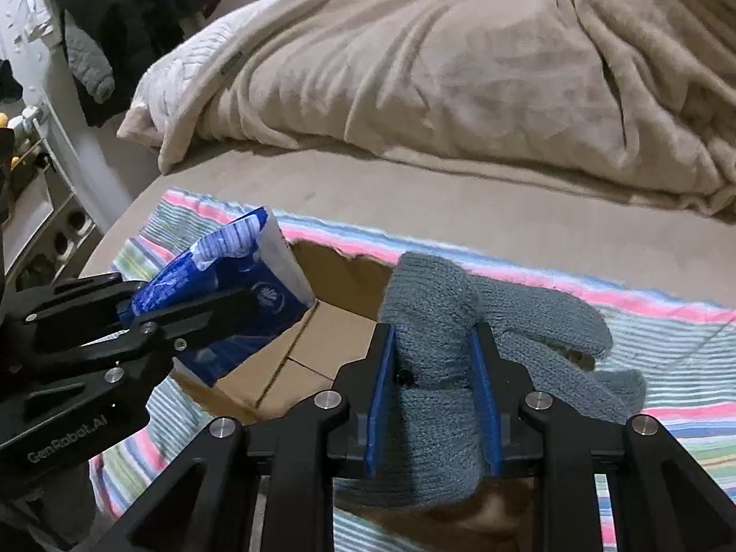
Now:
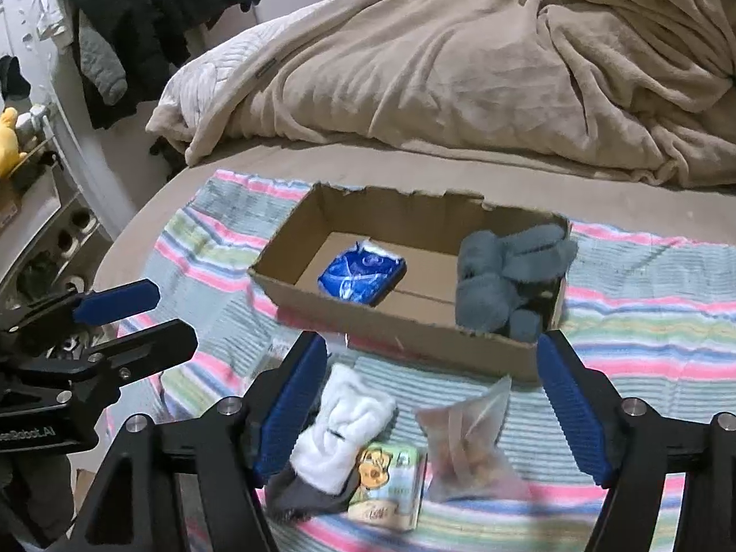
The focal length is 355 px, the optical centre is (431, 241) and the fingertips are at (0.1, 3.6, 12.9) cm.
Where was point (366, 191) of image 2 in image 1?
[300, 246]
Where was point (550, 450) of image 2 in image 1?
out of view
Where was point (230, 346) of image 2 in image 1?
[161, 429]
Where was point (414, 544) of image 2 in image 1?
out of view
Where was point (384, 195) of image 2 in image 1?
[321, 252]
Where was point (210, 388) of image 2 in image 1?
[142, 471]
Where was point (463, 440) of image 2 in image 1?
out of view
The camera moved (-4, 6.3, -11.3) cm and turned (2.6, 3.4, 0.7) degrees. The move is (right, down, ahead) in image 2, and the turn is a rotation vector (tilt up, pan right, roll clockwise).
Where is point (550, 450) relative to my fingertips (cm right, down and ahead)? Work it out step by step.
Match in image 1: out of view, so can't triangulate
Depth ≈ 20.7 cm
Right of the camera ≈ 8.3 cm
Down from the camera ≈ 14.6 cm
From the fingertips = (right, down, depth) - fingertips = (8.3, 14.6, 20.7) - (0.1, 3.6, 12.9) = (8.2, 11.0, 7.8) cm
Between the fingers? no
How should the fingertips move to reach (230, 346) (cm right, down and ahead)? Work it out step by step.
Match in image 1: (161, 429)
Lens distortion: too large to triangulate
Depth ≈ 28.8 cm
Right of the camera ≈ -19.1 cm
Down from the camera ≈ 10.0 cm
From the fingertips = (right, down, depth) - fingertips = (-19.1, 10.0, 28.8) - (0.1, 3.6, 12.9) = (-19.2, 6.4, 15.9) cm
Between the fingers? no
